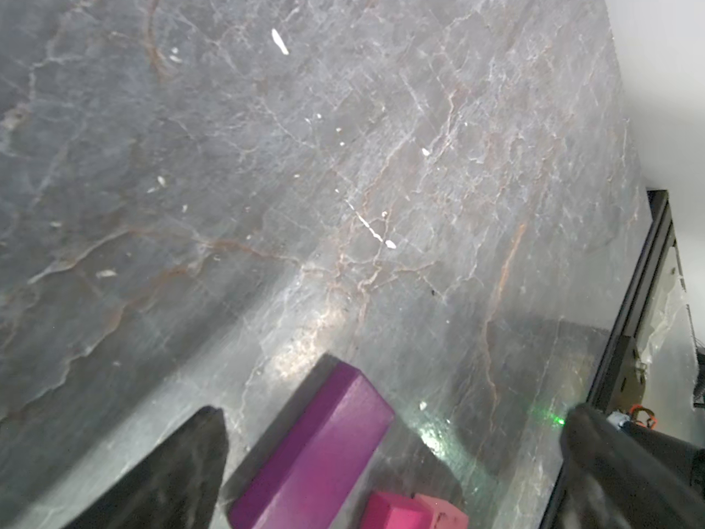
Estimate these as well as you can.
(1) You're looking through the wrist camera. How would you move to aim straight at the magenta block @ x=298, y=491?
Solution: Left 3.1 centimetres, then down 4.5 centimetres
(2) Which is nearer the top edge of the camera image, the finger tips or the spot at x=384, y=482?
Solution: The finger tips
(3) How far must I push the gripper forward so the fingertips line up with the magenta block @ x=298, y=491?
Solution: 0.8 centimetres
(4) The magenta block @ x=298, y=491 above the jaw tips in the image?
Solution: No
